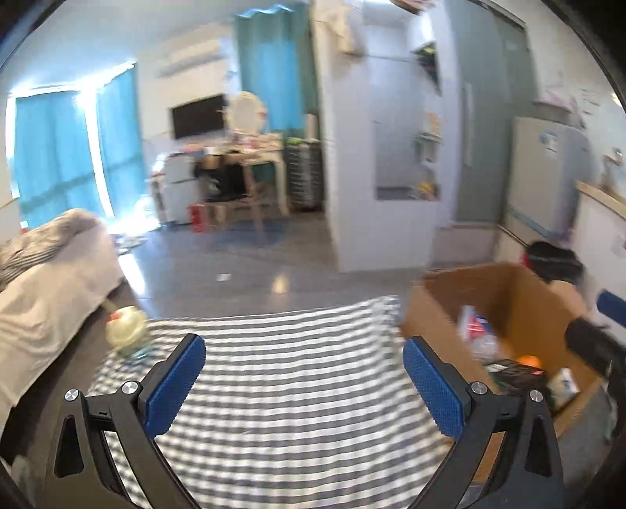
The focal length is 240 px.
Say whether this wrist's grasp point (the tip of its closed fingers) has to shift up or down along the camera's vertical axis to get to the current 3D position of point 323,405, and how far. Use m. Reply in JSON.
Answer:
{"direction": "down", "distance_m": 0.145}

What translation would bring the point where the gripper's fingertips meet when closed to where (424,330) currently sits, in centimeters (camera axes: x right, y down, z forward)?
(15.9, 4.8, 15.3)

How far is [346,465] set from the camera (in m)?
0.202

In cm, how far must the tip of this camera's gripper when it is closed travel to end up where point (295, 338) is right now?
26.6

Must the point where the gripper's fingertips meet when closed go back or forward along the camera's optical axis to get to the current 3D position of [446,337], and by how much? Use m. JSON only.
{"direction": "forward", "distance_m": 0.103}

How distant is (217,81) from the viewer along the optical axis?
2.008 meters

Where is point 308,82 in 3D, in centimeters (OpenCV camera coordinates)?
(4.5, -197.7, 202.2)

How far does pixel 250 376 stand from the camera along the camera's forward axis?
0.329 metres

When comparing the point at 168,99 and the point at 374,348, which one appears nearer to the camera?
the point at 374,348

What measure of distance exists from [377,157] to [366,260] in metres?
0.610

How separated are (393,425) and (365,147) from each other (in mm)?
1154

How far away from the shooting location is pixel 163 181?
2262 mm

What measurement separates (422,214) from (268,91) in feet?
6.920

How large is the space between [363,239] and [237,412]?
47.20 inches

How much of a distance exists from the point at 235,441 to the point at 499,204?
6.050ft

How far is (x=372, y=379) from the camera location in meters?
0.300

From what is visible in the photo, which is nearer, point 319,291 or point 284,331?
point 284,331

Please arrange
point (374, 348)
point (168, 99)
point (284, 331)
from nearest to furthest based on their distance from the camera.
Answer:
point (374, 348)
point (284, 331)
point (168, 99)

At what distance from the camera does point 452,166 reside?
1.106 meters

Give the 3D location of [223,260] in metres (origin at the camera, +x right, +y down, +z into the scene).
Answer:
(-0.598, -0.053, 1.730)

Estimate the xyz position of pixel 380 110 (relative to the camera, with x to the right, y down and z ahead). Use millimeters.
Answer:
(374, -778, 963)

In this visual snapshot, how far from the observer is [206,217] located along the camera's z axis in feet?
5.841

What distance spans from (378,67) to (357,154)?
50.3 cm

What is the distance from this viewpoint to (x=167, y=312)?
49.79 inches

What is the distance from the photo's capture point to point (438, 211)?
1244mm

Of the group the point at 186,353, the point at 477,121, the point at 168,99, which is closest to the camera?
the point at 186,353

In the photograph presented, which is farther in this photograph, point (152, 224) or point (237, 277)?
point (152, 224)
